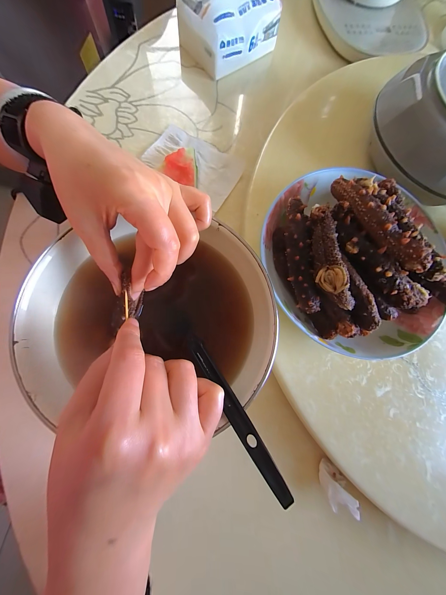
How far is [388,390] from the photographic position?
0.220 m

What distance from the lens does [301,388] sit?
212 millimetres

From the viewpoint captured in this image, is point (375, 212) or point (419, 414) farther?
point (419, 414)

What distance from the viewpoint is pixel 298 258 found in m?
0.187

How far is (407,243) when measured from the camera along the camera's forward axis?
0.169 meters

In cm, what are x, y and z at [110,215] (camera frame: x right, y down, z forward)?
(-7.6, -5.5, 14.1)

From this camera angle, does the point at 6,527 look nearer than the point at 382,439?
No

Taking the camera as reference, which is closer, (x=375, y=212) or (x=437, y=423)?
(x=375, y=212)

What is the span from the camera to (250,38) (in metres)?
0.310

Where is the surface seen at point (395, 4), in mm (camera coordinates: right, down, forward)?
(293, -498, 355)

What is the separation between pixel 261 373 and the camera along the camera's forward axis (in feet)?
0.569

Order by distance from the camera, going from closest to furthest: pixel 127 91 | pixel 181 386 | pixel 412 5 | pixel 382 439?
pixel 181 386
pixel 382 439
pixel 127 91
pixel 412 5

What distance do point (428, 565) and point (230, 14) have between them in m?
0.707

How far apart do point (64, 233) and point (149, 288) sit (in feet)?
0.303

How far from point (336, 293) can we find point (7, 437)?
0.339m

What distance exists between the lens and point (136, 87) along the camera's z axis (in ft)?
1.020

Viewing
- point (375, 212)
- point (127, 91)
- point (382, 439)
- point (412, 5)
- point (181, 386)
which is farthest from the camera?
point (412, 5)

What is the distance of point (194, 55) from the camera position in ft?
1.059

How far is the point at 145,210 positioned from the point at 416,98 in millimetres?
300

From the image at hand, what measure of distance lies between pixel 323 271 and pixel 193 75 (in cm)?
39.2

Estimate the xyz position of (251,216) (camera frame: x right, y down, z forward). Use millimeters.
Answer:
(34, -97, 249)

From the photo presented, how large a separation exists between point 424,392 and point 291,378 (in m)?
0.148

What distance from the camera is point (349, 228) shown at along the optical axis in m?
0.186
